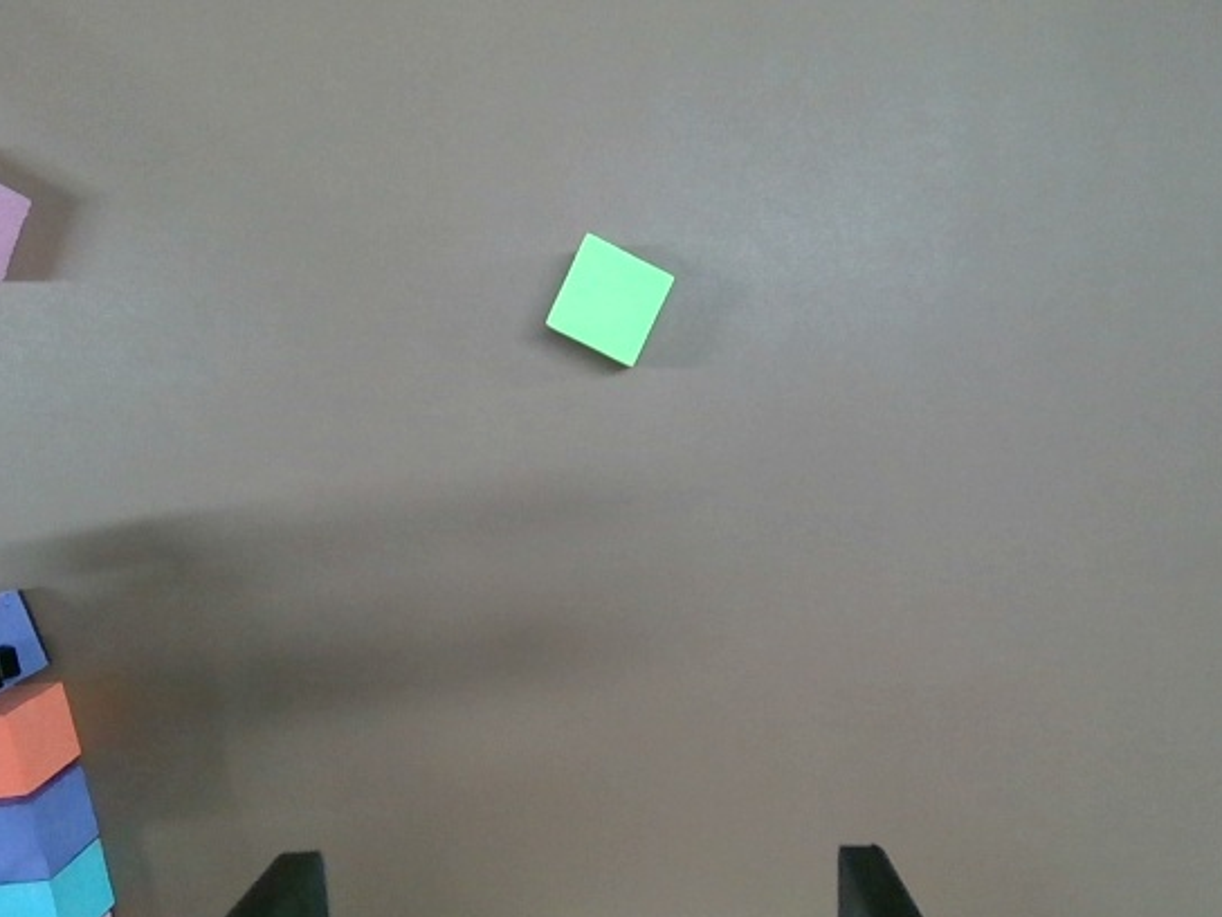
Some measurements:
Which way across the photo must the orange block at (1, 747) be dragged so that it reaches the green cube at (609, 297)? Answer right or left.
right
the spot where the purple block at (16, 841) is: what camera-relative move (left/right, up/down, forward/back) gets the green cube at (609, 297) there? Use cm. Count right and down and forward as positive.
-41.6, 35.9, 6.5
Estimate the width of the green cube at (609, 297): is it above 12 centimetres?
no
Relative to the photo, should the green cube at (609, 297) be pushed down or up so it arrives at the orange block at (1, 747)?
down
